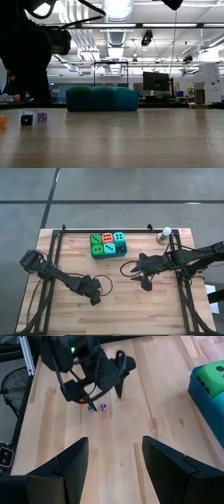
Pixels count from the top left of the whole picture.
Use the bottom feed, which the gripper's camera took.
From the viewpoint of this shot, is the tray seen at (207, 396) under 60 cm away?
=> yes
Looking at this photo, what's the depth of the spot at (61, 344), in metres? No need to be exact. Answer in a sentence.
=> In camera coordinates, the spot at (61, 344) has a depth of 0.23 m.
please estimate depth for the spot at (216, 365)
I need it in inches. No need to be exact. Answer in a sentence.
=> Seen from the camera, the spot at (216, 365) lies at a depth of 14 in.
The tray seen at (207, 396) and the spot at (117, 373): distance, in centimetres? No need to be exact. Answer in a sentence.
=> Taking depth into account, the tray seen at (207, 396) and the spot at (117, 373) are 21 cm apart.
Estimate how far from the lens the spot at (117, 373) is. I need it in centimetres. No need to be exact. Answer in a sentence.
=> The z-distance from the camera to the spot at (117, 373) is 31 cm.
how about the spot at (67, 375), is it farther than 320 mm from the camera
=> yes
